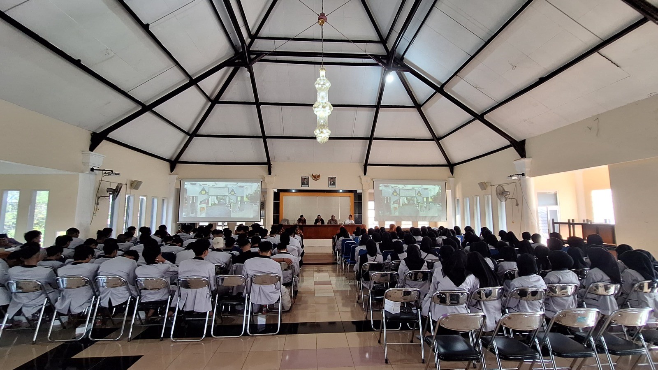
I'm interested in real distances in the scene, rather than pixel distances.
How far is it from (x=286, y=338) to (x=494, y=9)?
23.2ft

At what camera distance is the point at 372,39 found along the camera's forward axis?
8.48m

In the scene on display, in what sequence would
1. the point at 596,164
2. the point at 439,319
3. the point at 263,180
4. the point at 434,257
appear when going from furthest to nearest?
1. the point at 263,180
2. the point at 596,164
3. the point at 434,257
4. the point at 439,319

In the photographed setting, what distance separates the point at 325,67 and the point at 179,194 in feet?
26.6

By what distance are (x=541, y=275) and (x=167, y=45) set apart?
27.7 feet

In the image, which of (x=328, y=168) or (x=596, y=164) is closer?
(x=596, y=164)

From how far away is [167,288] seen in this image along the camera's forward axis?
3.74 m

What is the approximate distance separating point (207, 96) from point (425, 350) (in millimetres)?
9450

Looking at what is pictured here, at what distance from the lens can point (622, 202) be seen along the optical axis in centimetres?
627

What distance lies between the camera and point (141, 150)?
32.2 feet

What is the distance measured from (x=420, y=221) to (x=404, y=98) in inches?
250

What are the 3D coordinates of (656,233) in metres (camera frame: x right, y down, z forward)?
(6.46, 0.96, 5.58)

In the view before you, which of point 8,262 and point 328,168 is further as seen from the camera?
point 328,168

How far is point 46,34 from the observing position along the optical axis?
189 inches

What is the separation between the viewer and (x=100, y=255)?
4.99 metres

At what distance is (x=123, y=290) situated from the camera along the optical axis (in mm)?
3764

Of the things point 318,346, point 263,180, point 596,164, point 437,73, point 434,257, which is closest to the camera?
point 318,346

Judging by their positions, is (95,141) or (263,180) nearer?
(95,141)

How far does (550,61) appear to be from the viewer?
6004 millimetres

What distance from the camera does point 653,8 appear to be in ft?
13.8

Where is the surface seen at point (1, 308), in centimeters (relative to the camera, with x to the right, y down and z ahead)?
(-420, 158, 363)

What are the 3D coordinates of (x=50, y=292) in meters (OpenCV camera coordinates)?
(-3.58, 1.38, 3.65)

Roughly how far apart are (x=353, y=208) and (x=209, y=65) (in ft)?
28.5
